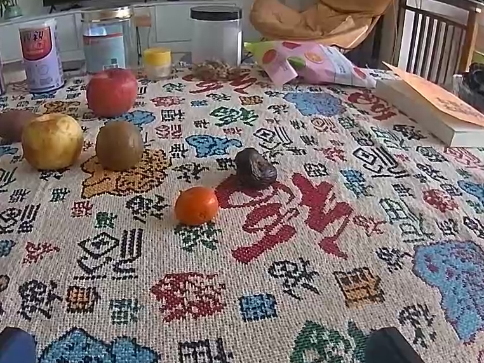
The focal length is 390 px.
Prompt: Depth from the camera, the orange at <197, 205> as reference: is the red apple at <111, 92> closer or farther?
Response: farther

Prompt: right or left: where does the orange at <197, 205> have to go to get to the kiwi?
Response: left

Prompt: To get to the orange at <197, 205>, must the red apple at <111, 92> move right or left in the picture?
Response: right

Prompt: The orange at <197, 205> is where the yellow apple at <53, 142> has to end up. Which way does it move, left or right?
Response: right

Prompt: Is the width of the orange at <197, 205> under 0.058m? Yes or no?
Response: yes

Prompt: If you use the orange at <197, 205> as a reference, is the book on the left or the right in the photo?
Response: right

